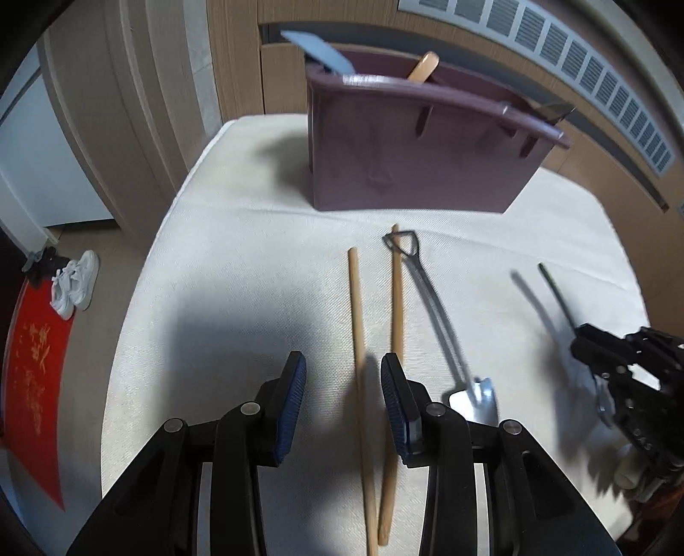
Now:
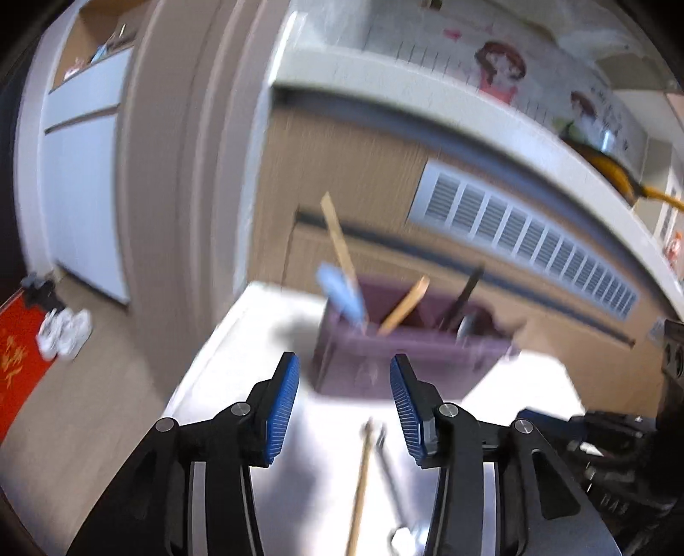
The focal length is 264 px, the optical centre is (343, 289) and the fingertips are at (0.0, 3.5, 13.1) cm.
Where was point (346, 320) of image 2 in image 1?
[334, 72]
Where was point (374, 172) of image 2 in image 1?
out of view
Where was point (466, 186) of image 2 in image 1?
out of view
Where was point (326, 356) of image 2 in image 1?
[315, 130]
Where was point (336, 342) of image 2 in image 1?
[324, 91]
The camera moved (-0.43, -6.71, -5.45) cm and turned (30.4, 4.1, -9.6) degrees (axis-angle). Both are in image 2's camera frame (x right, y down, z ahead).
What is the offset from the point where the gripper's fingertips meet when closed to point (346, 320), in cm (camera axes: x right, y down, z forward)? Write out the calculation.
Match in image 1: (334, 72)
Lens distortion: too large to triangulate
Depth by eye ~ 18.9 cm
Right of the camera = (x - centre x) * depth / focal length = (346 - 343) * 18.9 / 264 = 0.2 cm
Down from the camera = (y - centre y) * depth / focal length = (320 - 289) * 18.9 / 264 = 2.2 cm
Offset = (right, down, depth) - fingertips = (0.2, 2.2, 18.9) - (0.0, 3.5, 13.1) = (0.2, -1.3, 5.8) cm
Is that point where the fingertips would close? no
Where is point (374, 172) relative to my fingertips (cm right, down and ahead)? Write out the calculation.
Match in image 1: out of view, so can't triangulate
Depth by eye ~ 29.2 cm
Right of the camera ~ 3.7 cm
Down from the camera ~ -13.9 cm
Offset = (right, down, depth) - fingertips = (3.7, -13.9, 29.2) - (0.0, 3.5, 13.1) = (3.7, -17.4, 16.1) cm
Is that point where the fingertips would close? no
